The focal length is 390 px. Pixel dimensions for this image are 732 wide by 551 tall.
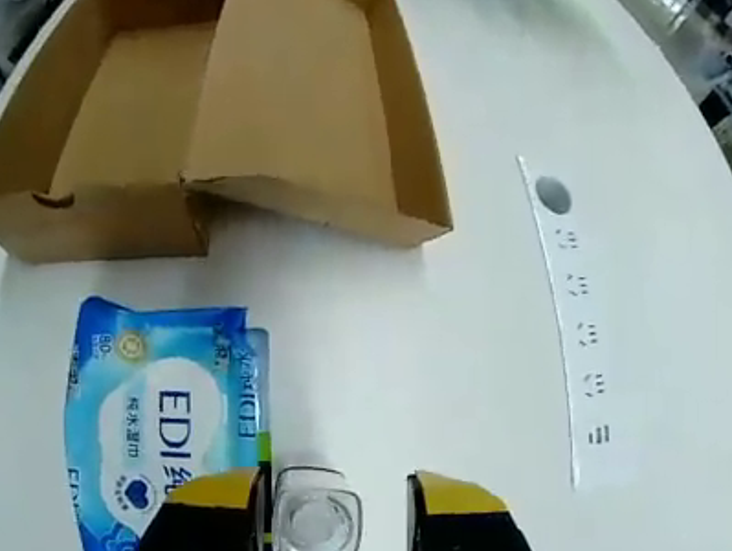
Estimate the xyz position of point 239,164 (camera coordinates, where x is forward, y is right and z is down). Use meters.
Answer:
(0.188, -0.065, -0.058)

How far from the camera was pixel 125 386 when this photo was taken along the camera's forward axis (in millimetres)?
175

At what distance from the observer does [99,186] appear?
6.03 inches

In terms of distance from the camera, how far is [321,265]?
0.259 meters

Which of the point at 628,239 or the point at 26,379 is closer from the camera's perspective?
the point at 26,379

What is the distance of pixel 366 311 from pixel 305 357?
1.96 inches

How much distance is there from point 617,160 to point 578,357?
260mm

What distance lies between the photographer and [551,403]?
0.258 m

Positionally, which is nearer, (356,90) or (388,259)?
(388,259)

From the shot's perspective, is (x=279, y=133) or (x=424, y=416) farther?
(x=424, y=416)

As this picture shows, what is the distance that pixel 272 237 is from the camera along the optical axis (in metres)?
0.259

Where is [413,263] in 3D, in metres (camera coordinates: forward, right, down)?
(0.273, 0.034, -0.008)

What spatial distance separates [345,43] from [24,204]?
0.284 m

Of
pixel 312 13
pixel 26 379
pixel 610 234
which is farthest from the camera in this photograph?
pixel 610 234

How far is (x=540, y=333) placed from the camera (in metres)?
0.276

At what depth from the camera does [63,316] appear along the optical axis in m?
0.209

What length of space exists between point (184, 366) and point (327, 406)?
3.55 inches

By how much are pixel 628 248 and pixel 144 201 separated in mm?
412

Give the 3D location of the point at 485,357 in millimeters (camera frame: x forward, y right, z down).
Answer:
(260, 84, 56)

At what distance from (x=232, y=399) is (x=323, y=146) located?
6.52 inches

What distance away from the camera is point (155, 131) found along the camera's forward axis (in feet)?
0.884

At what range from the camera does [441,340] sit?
258 millimetres

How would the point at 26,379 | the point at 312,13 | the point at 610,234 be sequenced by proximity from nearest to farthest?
the point at 26,379
the point at 312,13
the point at 610,234
